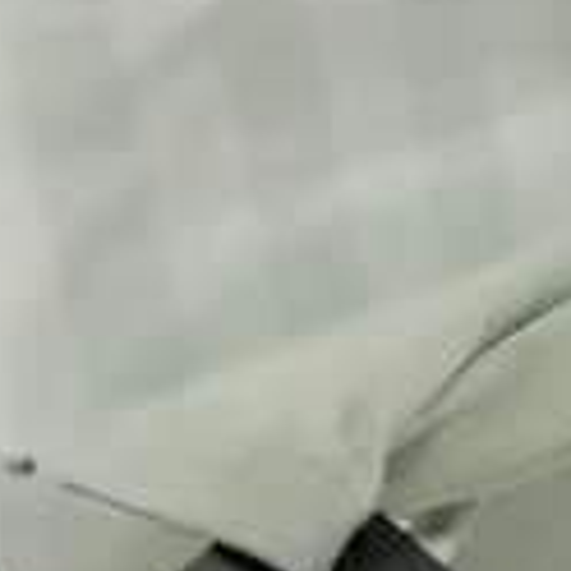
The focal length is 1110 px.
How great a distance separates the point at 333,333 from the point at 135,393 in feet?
0.273

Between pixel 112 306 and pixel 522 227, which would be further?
pixel 522 227

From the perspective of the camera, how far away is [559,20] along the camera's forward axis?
0.482 meters

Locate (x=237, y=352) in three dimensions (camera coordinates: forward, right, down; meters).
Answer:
(0.407, -0.018, 0.025)

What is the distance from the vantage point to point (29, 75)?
37.7cm

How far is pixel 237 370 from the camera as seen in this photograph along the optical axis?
407mm

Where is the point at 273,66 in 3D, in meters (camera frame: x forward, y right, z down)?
(0.418, -0.004, -0.081)

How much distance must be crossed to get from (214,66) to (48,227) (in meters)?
0.086

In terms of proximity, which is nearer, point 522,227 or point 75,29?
point 75,29

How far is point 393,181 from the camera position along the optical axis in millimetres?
441

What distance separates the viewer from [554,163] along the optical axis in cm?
48.0

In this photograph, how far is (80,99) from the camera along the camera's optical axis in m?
0.384

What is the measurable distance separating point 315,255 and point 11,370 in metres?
0.122

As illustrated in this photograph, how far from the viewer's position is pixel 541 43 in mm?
477

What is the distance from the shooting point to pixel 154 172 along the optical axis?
0.396 metres

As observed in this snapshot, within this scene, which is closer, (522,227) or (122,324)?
(122,324)

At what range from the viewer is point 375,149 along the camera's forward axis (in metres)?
0.438

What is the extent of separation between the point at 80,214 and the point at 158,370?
6.1 cm

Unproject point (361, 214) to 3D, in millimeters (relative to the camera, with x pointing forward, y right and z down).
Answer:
(434, 30, -28)

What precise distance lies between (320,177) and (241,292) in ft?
0.182

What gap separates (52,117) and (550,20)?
0.735 feet
